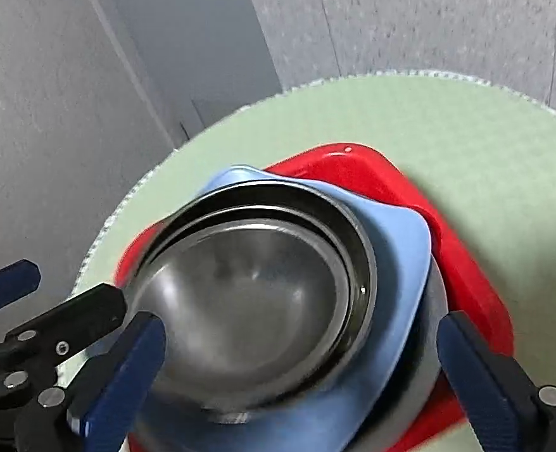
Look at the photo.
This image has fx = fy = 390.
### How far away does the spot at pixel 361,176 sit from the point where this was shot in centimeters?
27.0

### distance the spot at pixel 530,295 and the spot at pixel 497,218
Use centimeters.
7.5

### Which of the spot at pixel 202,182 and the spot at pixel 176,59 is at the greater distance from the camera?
spot at pixel 176,59

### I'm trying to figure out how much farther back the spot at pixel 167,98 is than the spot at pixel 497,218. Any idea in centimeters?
148.2

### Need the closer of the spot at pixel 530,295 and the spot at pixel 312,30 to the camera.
spot at pixel 530,295

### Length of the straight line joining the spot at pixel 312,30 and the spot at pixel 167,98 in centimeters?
99.0

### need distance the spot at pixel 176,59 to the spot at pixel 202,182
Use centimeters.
130.4

